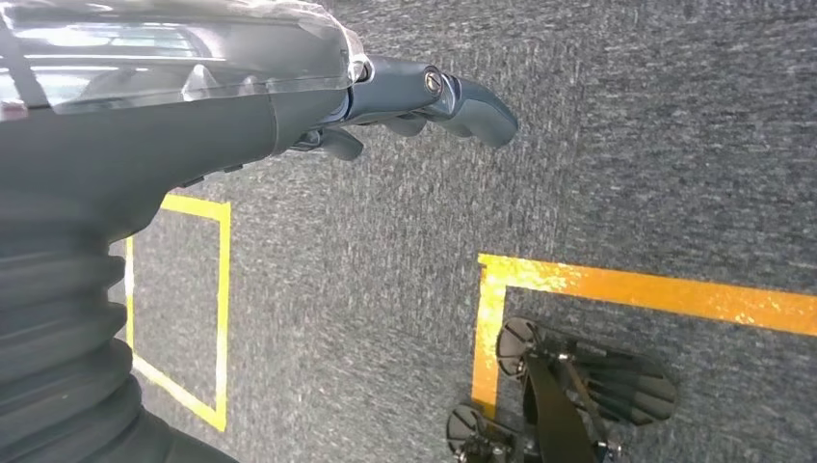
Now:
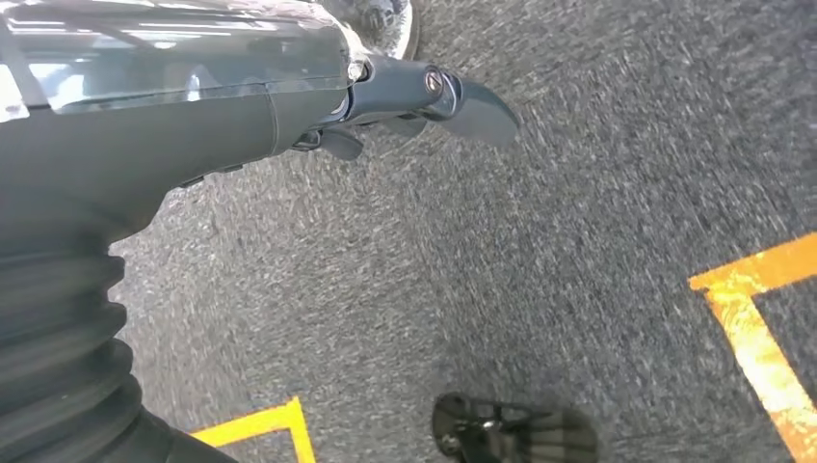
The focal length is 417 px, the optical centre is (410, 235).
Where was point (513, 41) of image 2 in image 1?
out of view
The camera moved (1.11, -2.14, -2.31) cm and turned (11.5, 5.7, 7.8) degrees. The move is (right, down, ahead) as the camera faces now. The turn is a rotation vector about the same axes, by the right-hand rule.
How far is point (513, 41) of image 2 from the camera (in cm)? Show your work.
In image 1: out of view, so can't triangulate
Depth ≈ 70.7 cm
